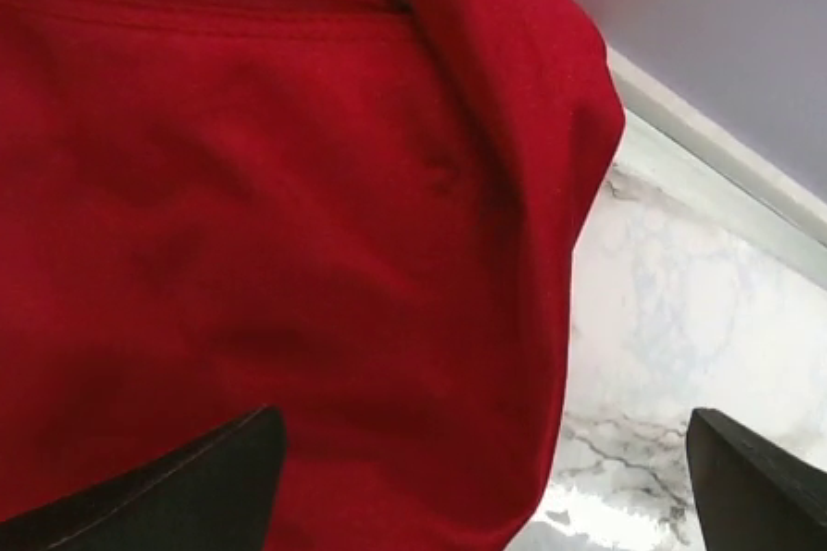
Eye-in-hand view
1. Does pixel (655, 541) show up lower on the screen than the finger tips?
Yes.
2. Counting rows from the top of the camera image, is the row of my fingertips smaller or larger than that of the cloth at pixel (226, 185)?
The row number is larger for the fingertips.
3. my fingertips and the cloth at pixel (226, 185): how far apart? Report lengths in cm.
8.8 cm from the fingertips.
